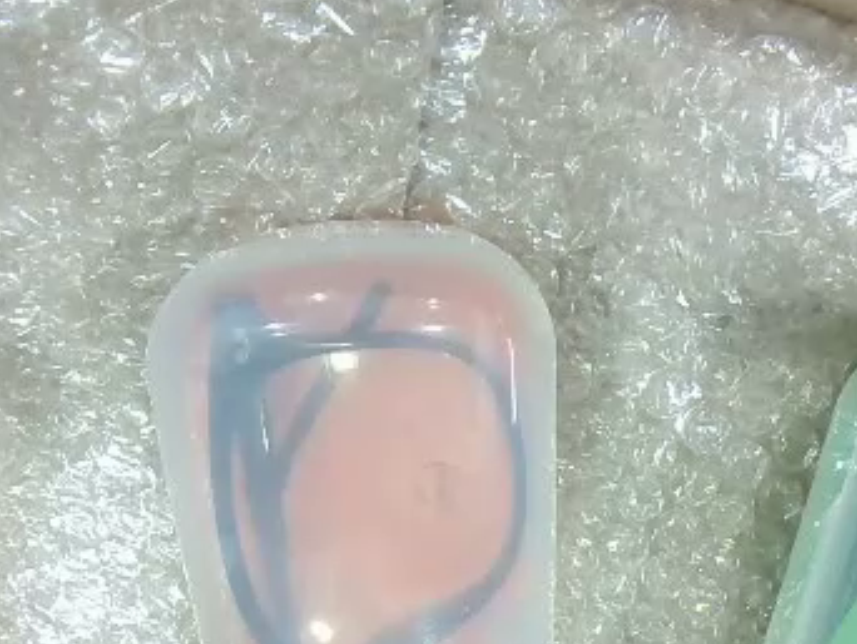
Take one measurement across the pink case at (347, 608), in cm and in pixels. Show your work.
Actual span ~ 6.9 cm
Edges: (196, 608), (552, 608)
Span in pixels = 552 - 196 = 356 px
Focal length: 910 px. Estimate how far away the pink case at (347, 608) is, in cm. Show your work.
Depth = focal length * actual span / span in pixels = 910 * 6.9 / 356 = 17.6 cm
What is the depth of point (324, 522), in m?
0.158
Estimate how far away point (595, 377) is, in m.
0.158
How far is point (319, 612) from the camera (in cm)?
16.4
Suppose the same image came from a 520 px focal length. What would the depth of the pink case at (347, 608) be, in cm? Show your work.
Depth = focal length * actual span / span in pixels = 520 * 6.9 / 356 = 10.1 cm
